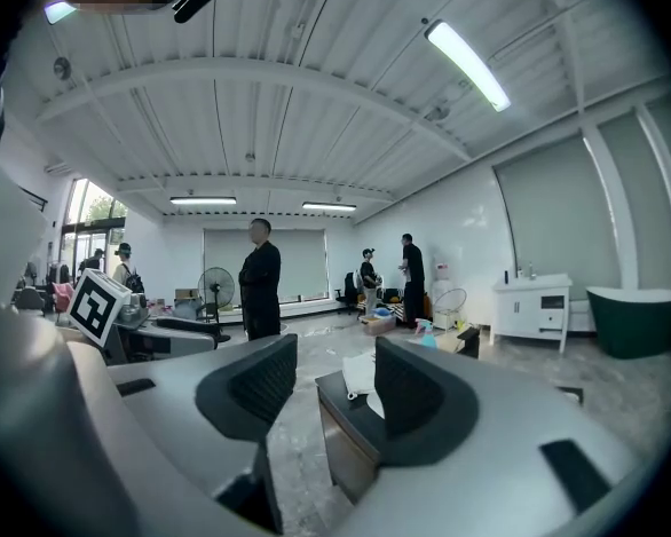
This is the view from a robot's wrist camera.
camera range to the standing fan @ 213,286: 9.6 ft.
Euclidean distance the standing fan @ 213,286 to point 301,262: 7.9 ft.
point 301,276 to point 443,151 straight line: 14.1 ft.
